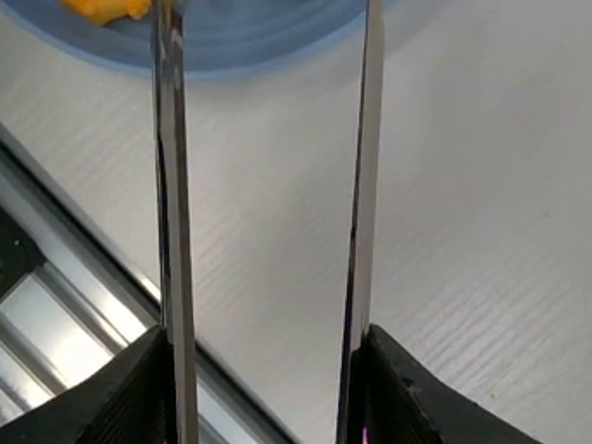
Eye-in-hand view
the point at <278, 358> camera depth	26 centimeters.
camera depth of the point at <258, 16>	24 centimeters.
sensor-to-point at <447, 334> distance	26 centimeters.
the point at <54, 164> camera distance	26 centimeters.
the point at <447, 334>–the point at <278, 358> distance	7 centimeters.
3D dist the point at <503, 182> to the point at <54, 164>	17 centimeters.
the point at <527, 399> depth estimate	26 centimeters.
